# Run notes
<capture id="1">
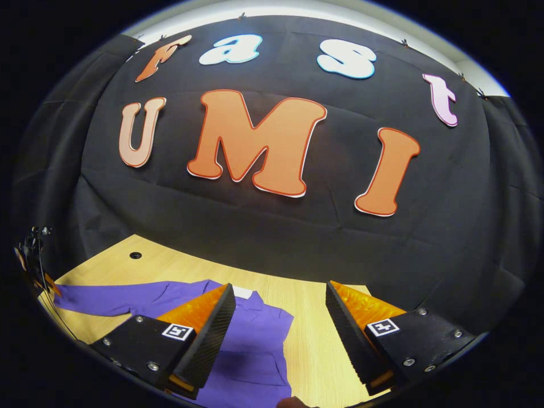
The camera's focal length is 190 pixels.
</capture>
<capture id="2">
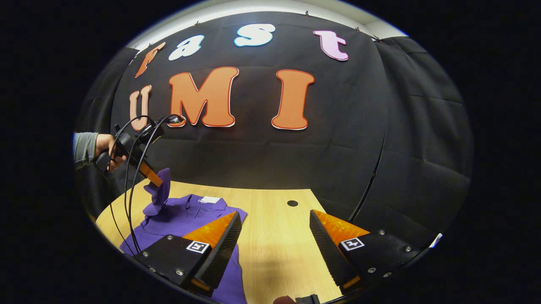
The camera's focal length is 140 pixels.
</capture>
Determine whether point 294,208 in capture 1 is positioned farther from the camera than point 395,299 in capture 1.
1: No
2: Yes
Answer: 1
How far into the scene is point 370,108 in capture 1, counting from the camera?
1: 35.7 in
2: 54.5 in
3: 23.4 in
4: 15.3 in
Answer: 4
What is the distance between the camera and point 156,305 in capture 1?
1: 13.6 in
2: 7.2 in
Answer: 1
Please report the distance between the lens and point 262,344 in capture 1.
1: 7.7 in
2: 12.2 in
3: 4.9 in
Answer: 2
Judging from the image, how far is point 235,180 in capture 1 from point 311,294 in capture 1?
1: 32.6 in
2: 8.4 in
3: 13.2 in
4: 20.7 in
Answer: 4
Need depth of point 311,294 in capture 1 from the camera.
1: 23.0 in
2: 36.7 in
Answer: 1
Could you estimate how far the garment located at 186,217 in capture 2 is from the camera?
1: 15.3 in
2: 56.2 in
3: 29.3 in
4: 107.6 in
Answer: 1
